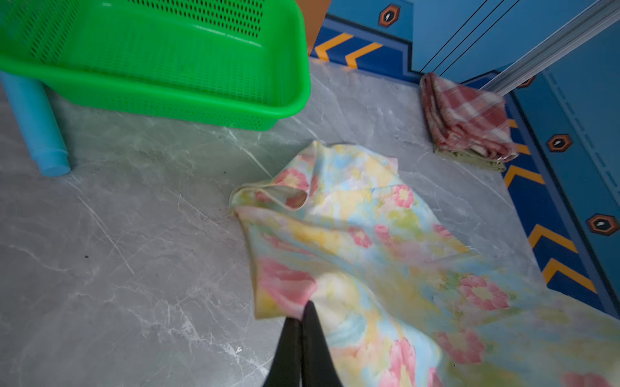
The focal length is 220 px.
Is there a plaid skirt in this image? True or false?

True.

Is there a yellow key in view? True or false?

False.

